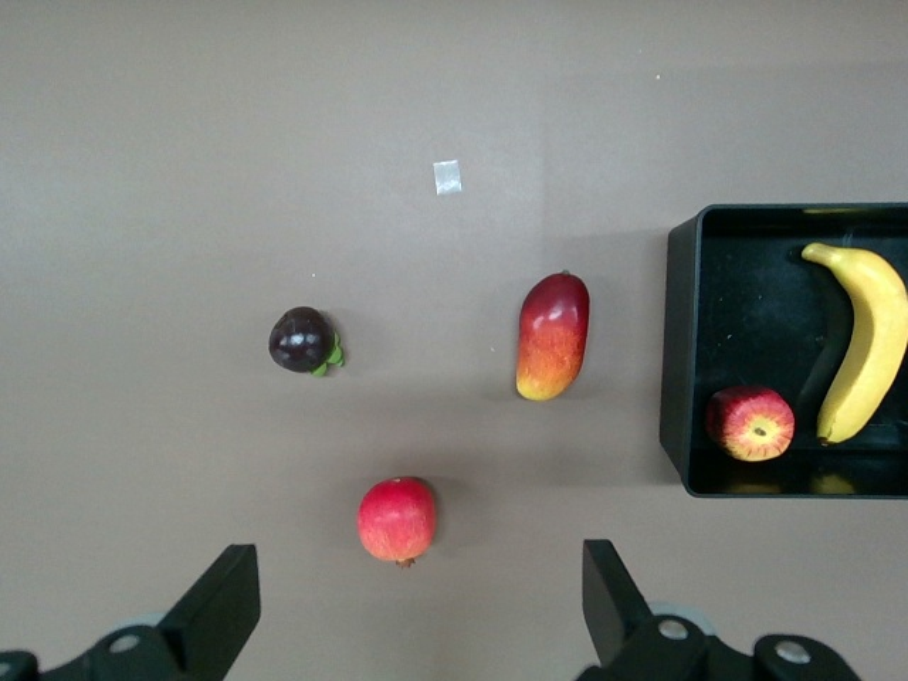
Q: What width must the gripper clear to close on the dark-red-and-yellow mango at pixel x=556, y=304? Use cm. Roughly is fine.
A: 6 cm
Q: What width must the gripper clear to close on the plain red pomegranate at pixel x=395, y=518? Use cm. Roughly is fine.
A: 7 cm
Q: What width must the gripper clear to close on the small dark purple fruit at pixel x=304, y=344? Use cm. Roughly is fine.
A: 6 cm
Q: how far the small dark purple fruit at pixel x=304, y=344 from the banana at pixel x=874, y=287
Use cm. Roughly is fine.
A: 52 cm
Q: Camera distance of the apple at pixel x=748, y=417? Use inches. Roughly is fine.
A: 19 in
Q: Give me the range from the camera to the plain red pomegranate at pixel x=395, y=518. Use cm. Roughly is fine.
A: 51 cm
